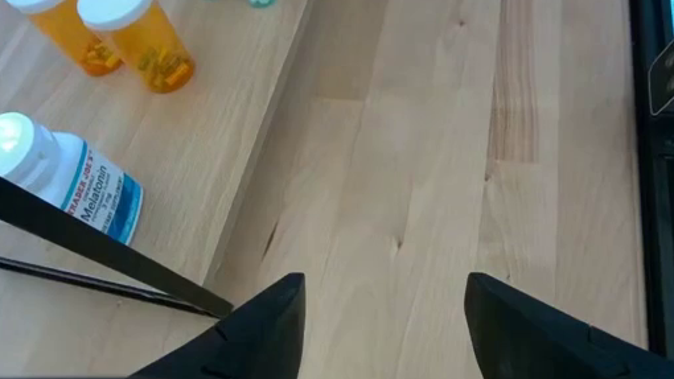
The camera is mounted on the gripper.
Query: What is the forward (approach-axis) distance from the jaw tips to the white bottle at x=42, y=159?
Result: 9.9 centimetres
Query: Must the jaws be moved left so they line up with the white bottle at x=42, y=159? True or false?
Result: true
